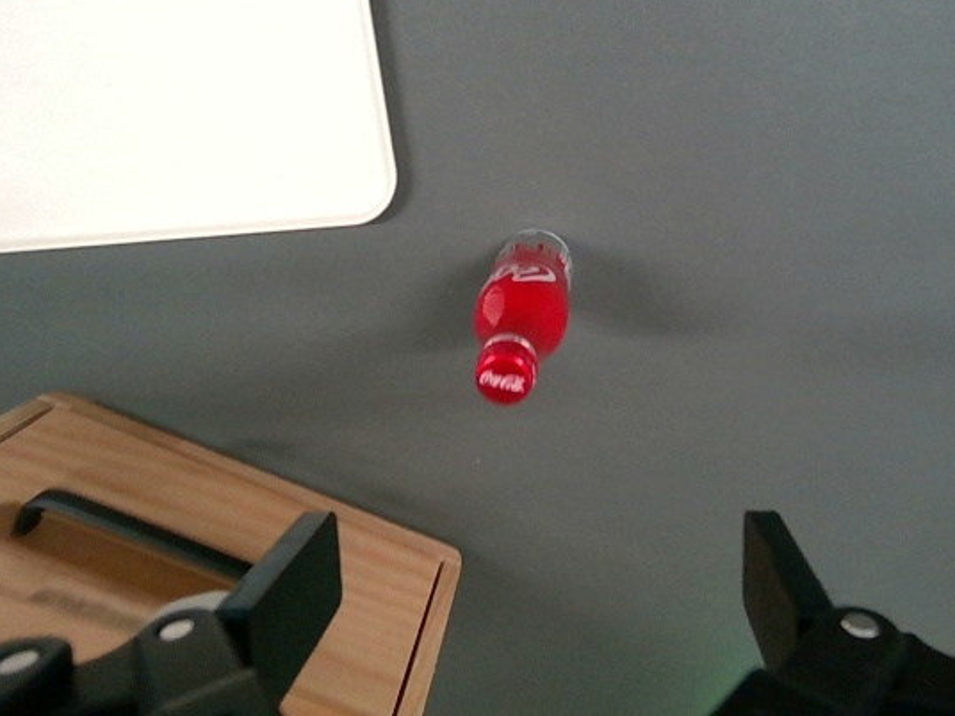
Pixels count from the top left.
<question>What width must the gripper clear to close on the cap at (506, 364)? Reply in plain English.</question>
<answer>Just about 27mm.</answer>
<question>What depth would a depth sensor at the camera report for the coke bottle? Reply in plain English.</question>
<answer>358mm or so.</answer>
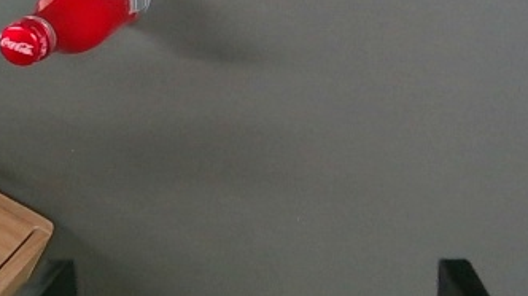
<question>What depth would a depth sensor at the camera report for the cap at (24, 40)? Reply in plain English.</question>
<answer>371mm or so.</answer>
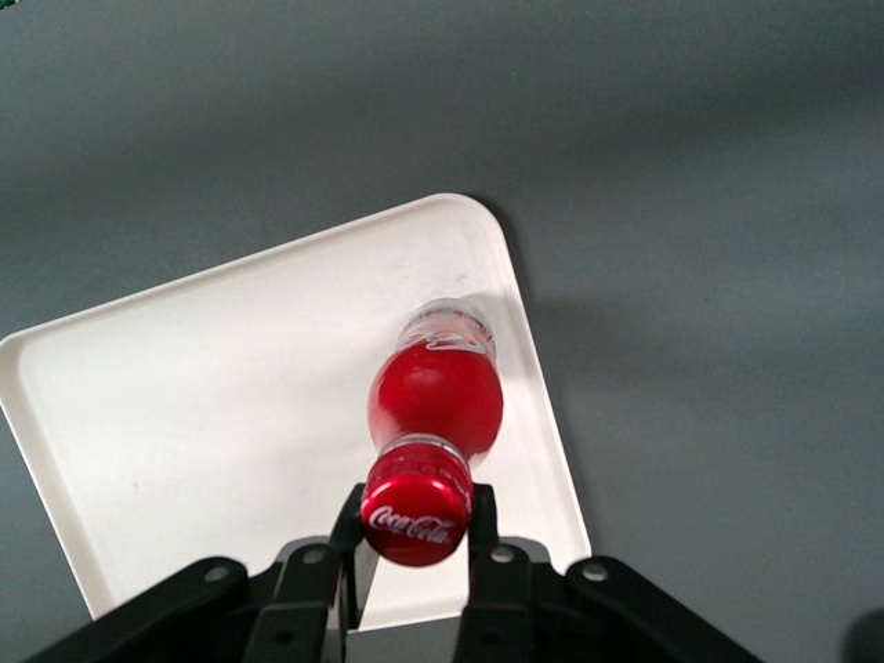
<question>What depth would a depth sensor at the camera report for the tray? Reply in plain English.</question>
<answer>363mm or so.</answer>
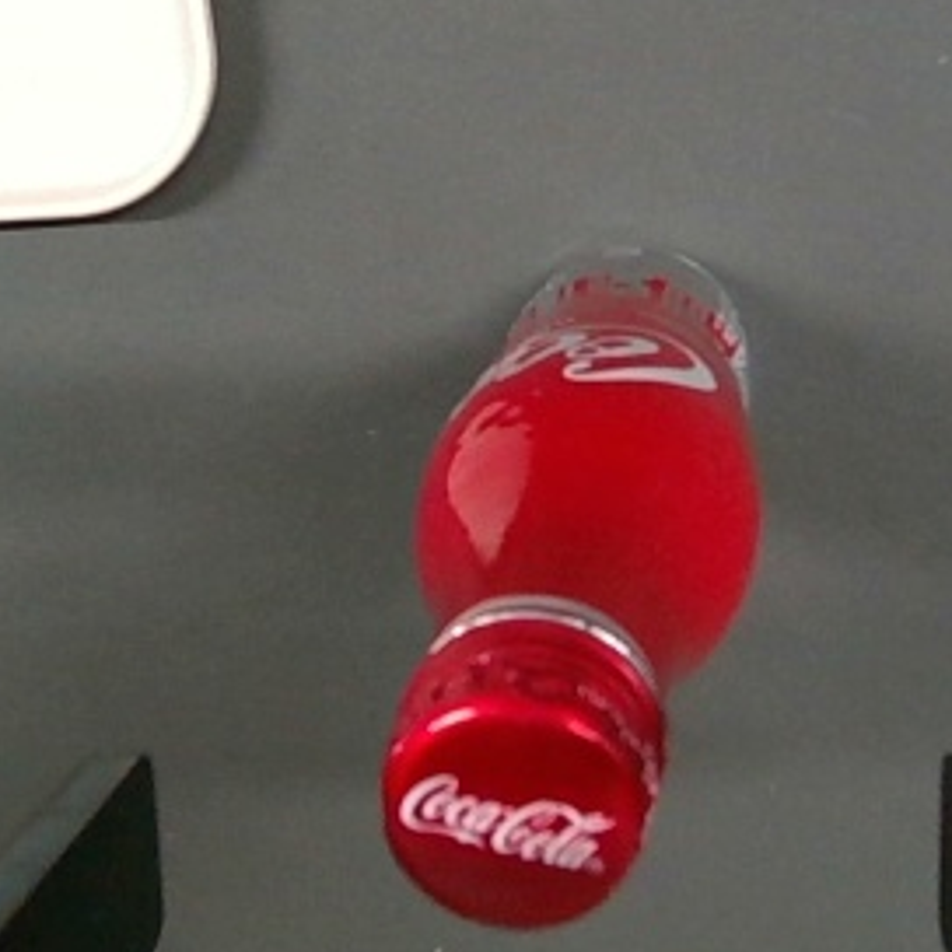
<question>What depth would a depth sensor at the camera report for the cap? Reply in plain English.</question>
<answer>129mm or so.</answer>
